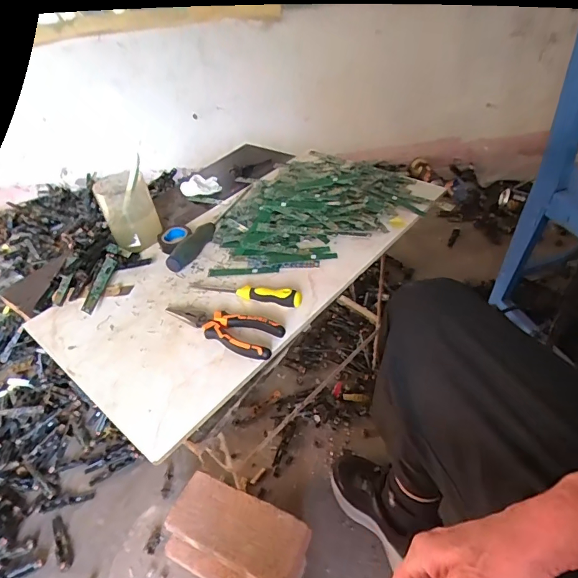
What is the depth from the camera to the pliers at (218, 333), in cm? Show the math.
Opposite edges: (165, 309), (283, 336)
Real span across the line of sight ≈ 14.8 cm
Span in pixels = √((283 − 165)² + (336 − 309)²) = 121 px
Focal length ≈ 420 px
Distance from the camera = focal length × real span / span in pixels = 420 × 14.8 / 121 = 51.4 cm
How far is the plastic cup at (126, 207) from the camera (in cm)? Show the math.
Opposite edges: (113, 174), (145, 249)
Real span across the line of sight ≈ 12.6 cm
Span in pixels = √((145 − 113)² + (249 − 174)²) = 82 px
Distance from the camera = focal length × real span / span in pixels = 420 × 12.6 / 82 = 64.5 cm
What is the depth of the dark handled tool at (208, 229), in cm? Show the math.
Opposite edges: (168, 268), (252, 184)
Real span across the line of sight ≈ 19.1 cm
Span in pixels = √((252 − 168)² + (268 − 184)²) = 119 px
Distance from the camera = focal length × real span / span in pixels = 420 × 19.1 / 119 = 67.4 cm
